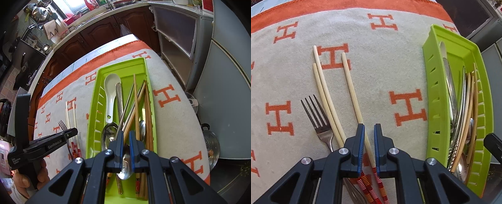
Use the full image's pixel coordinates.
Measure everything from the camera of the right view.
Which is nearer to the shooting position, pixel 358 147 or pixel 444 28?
pixel 358 147

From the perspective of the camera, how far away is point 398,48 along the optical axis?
0.566 feet

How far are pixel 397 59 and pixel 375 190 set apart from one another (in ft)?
0.595

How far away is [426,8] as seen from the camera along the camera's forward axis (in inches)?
8.48

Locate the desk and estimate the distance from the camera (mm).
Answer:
(384, 63), 163 mm

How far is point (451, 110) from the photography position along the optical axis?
0.156m

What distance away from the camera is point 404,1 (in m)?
0.206

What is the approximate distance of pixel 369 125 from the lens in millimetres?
143

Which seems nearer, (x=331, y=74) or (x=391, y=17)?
(x=331, y=74)

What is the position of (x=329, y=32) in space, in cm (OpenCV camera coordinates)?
(-7.2, -10.7, 15.9)

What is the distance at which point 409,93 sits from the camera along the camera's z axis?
0.526ft

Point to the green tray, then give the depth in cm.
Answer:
(431, 80), 15.6 cm

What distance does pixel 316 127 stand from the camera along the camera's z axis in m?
0.131

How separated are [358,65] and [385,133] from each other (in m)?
0.093

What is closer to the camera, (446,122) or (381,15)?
(446,122)

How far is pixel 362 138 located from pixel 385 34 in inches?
6.20

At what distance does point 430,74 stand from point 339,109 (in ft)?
0.423

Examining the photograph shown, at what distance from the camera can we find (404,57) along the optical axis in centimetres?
17.1

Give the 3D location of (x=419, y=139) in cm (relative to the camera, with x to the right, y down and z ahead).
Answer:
(5.7, 4.9, 15.1)
